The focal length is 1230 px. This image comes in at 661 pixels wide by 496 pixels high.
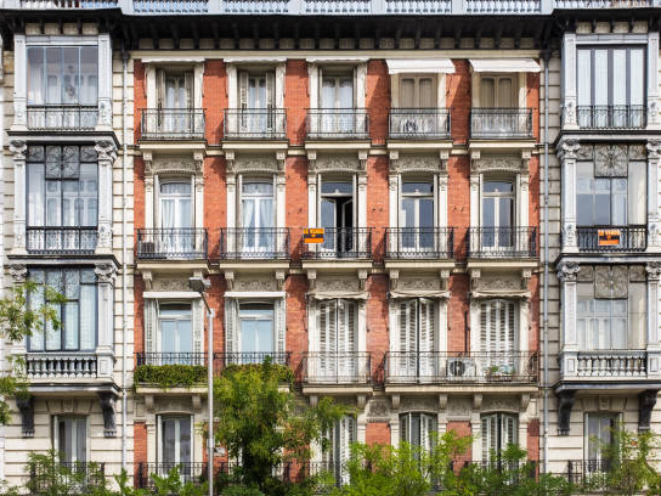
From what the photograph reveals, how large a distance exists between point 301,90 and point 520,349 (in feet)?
37.1

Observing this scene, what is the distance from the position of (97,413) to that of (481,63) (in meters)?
17.1

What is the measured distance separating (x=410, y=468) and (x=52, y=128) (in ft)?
52.4

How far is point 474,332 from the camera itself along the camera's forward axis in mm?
40505

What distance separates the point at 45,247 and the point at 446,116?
45.6 feet

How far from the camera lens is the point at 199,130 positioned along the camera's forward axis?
1612 inches

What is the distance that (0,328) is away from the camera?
40396 millimetres

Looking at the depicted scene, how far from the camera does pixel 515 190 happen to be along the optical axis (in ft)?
135

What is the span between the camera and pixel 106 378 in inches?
1530

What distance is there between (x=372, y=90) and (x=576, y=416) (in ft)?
41.8

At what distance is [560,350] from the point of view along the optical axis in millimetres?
39882

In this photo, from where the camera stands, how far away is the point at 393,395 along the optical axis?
131ft

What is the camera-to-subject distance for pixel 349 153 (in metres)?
41.0

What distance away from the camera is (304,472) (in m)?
39.6

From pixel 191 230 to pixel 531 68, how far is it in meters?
12.5

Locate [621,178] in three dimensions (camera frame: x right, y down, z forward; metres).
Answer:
(9.60, -2.30, 40.48)

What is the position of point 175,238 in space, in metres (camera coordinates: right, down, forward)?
(-5.14, -0.30, 40.71)

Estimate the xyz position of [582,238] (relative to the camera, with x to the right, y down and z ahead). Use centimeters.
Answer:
(823, -30, 4007)
